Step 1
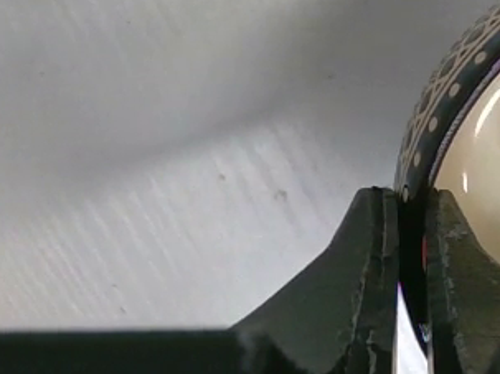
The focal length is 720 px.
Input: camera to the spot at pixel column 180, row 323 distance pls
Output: Around 21.4 cm.
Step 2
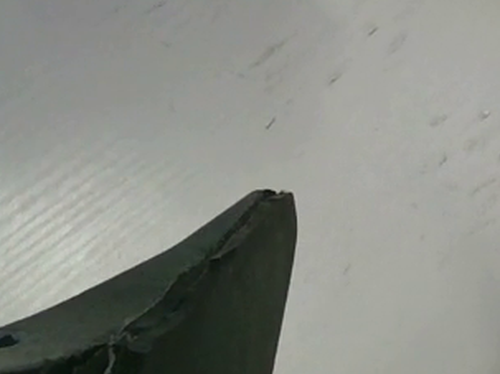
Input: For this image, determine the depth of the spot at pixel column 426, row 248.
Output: Around 27.2 cm.
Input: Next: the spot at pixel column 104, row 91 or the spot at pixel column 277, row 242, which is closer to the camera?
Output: The spot at pixel column 277, row 242.
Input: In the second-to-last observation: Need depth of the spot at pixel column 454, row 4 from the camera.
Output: Around 19.1 cm.
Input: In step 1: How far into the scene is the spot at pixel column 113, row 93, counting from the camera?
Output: Around 18.7 cm.
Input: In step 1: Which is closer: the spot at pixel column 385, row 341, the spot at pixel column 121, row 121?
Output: The spot at pixel column 385, row 341.
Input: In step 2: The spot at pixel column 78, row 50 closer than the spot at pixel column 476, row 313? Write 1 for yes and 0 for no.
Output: 1
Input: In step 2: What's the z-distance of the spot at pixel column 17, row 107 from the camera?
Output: Around 20.4 cm.
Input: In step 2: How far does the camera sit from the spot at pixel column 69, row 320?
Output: Around 9.0 cm.
